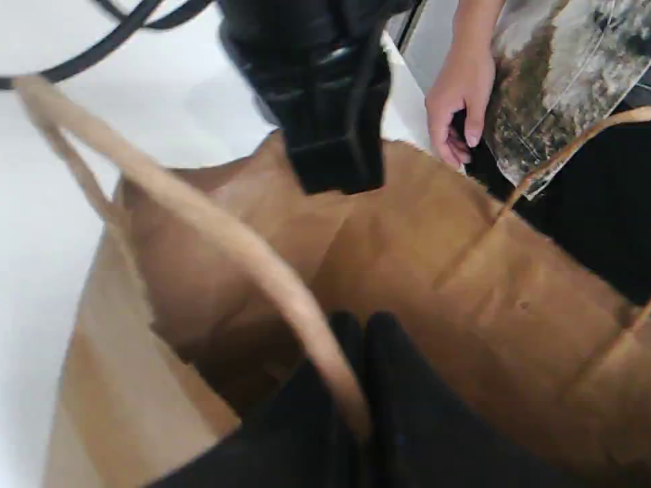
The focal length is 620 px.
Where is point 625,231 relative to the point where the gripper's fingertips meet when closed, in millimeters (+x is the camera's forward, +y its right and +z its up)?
(514, 309, 36)

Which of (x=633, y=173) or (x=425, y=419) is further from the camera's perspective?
(x=633, y=173)

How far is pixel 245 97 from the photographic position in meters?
0.650

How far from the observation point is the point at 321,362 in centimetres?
9.3

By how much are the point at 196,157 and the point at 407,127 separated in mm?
274

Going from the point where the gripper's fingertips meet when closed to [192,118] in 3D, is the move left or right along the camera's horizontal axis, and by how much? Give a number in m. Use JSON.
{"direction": "left", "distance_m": 0.139}

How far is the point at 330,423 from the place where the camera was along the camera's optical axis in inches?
3.04

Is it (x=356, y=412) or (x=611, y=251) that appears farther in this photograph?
(x=611, y=251)

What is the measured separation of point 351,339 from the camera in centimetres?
10.4

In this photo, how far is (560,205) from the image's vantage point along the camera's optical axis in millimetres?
688

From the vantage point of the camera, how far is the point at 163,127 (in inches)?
23.48

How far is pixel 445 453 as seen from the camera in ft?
0.224

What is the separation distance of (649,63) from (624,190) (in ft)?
0.454

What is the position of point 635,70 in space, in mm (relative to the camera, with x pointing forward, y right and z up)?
(535, 279, 157)

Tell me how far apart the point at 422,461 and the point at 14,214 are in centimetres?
55.6

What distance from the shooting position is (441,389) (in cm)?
8.7

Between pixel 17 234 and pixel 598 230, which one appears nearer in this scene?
pixel 17 234

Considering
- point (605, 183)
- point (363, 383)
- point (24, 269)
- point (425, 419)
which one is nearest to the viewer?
point (425, 419)

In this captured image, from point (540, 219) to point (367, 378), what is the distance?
0.672m

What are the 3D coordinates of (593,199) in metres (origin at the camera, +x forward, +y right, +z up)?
(0.648, 0.289, 0.048)

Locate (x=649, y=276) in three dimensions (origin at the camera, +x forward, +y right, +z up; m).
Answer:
(0.645, 0.346, -0.035)

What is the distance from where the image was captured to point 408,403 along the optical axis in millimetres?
82

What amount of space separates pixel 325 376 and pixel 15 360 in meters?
0.446

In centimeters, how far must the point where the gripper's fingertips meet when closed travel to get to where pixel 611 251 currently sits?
61.8

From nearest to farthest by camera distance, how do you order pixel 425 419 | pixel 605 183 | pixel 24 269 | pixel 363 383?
pixel 425 419 < pixel 363 383 < pixel 24 269 < pixel 605 183

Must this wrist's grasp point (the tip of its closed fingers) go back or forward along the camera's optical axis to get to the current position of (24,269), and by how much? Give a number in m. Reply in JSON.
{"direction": "forward", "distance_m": 0.396}

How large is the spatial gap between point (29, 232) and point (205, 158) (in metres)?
0.160
